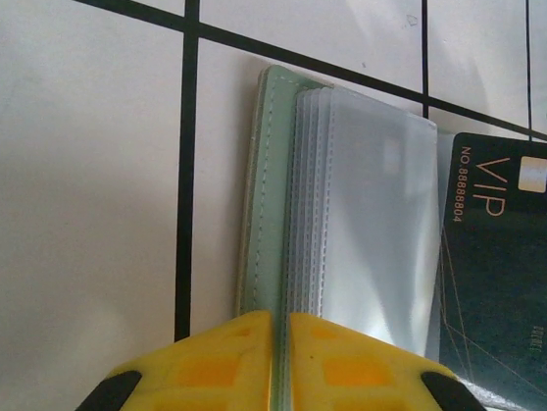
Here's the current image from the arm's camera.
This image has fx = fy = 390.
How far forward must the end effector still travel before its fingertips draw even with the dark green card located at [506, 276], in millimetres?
35 mm in the pointing direction.

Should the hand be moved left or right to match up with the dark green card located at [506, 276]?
Easy: right.

